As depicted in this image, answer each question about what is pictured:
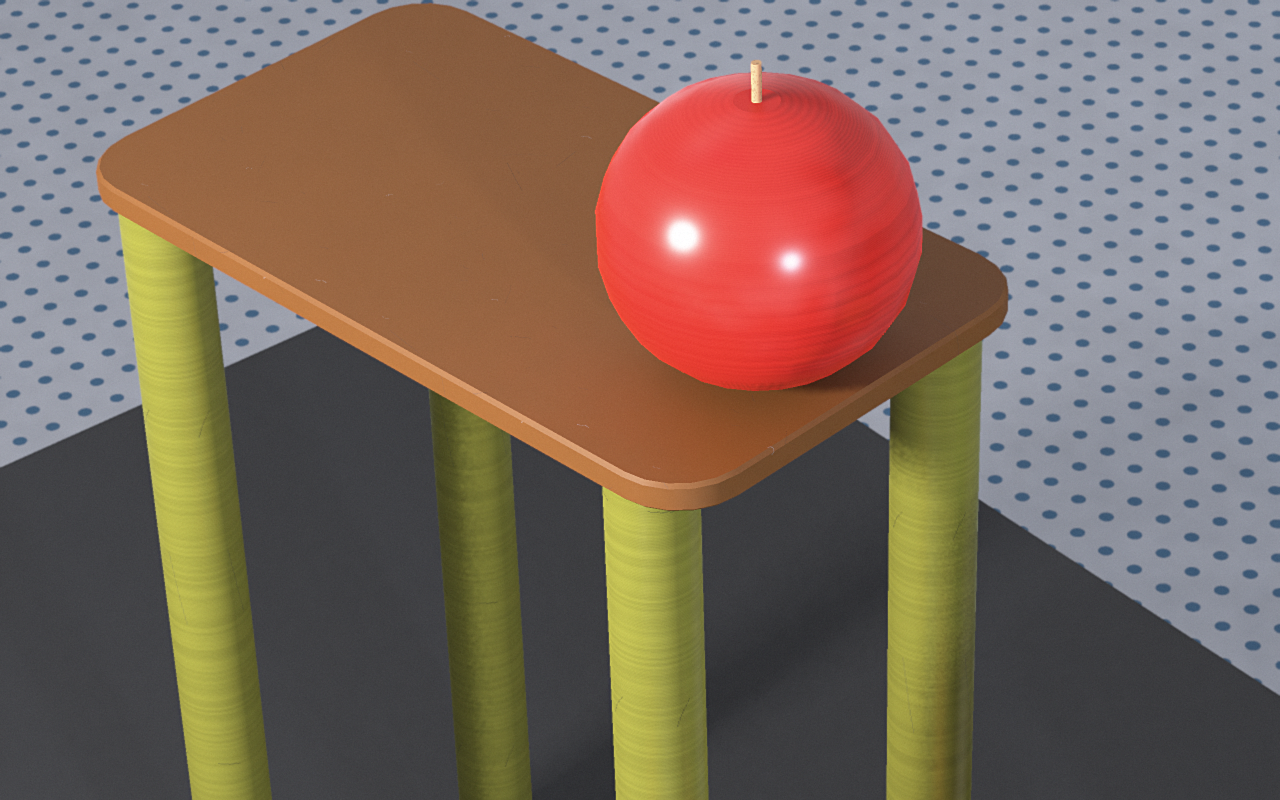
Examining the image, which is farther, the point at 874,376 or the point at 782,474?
the point at 782,474

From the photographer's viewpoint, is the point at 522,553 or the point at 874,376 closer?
the point at 874,376

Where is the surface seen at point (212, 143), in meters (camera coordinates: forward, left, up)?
(1.029, 0.114, 0.069)

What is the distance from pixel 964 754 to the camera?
3.444ft

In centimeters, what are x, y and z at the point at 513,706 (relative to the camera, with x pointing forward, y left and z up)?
(120.4, 4.0, -9.6)

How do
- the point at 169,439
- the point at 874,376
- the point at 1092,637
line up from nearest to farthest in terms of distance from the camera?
1. the point at 874,376
2. the point at 169,439
3. the point at 1092,637

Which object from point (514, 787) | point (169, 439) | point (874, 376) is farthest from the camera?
point (514, 787)

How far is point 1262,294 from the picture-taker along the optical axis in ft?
9.001

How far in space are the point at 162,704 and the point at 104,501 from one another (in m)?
0.123

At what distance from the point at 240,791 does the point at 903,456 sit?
24.9cm

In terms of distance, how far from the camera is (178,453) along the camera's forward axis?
1.055 metres

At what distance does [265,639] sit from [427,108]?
1.150 ft

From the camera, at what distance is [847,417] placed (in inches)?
36.37

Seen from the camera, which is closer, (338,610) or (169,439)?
(169,439)

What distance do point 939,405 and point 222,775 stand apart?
266 millimetres

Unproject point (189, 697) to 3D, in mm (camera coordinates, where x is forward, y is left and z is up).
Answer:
(1107, 130, -86)

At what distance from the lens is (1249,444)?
2594mm

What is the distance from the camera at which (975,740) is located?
4.221ft

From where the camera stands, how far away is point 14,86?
3041mm

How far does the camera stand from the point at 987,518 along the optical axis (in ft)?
4.554

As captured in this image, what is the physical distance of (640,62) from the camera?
3.043 metres

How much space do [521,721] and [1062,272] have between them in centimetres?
161.2

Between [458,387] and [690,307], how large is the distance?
0.243ft
